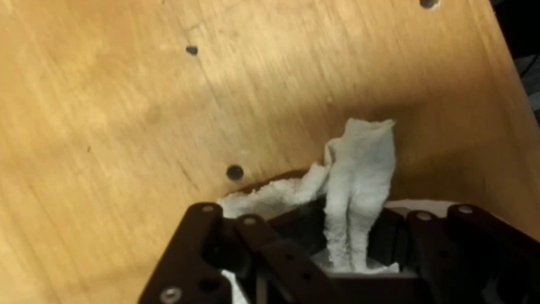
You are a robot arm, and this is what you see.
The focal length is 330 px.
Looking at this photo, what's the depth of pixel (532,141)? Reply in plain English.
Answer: Pixel (532,141) sits 17.0 centimeters from the camera.
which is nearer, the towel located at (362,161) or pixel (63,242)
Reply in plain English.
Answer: When the towel located at (362,161) and pixel (63,242) are compared by distance to the camera, the closer is the towel located at (362,161).
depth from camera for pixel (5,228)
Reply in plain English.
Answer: Pixel (5,228) has a depth from the camera of 19.8 centimeters.
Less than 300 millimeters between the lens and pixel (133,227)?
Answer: yes
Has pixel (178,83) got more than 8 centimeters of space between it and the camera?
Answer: yes
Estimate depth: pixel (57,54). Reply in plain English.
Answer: Seen from the camera, pixel (57,54) lies at a depth of 18.3 centimeters.
